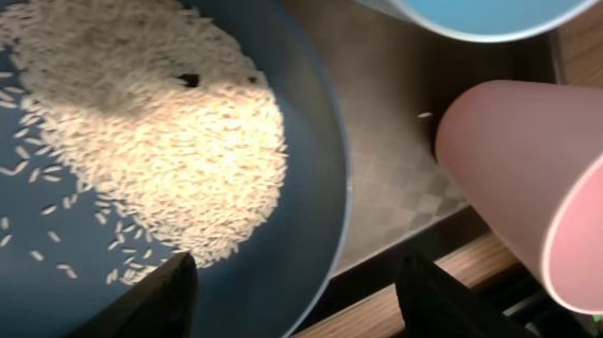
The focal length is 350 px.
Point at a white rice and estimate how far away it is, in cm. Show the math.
Position in the image: (165, 141)
Endpoints: (70, 167), (238, 44)
Span in the image = sqrt((238 - 70)^2 + (167 - 44)^2) = 208 px
True span: about 9.3 cm
Depth = focal length * true span / span in the image = 350 * 9.3 / 208 = 15.6 cm
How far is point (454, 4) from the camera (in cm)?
10.0
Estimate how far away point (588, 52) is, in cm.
17.6
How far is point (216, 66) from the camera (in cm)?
14.6
